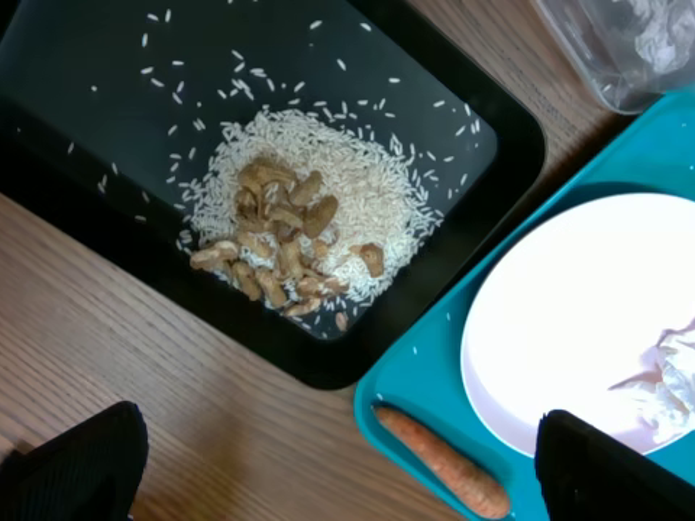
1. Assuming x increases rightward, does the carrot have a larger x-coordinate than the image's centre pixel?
yes
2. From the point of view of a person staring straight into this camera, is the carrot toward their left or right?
left
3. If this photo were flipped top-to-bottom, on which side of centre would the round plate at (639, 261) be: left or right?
right
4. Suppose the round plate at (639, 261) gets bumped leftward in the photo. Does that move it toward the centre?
yes
